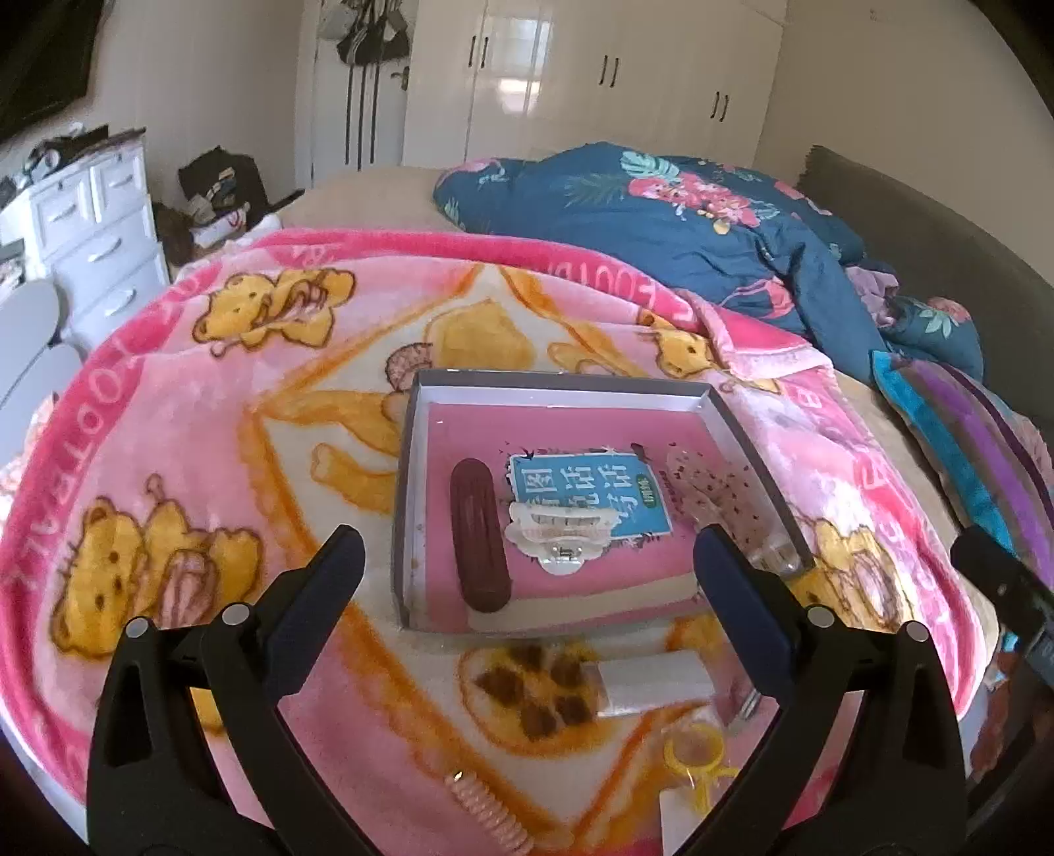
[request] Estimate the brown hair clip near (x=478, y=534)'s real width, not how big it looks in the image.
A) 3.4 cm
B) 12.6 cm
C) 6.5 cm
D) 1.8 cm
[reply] A
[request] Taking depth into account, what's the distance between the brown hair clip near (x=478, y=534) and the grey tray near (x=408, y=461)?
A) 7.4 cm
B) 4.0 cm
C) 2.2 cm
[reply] A
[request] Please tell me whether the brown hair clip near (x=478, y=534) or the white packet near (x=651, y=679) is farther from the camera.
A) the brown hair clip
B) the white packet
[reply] A
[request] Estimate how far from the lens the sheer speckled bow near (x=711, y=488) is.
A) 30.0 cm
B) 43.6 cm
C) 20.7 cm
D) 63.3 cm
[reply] A
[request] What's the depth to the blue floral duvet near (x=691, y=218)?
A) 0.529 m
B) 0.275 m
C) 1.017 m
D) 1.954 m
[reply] A
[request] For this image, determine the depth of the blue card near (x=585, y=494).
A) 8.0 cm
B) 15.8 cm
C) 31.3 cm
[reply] C
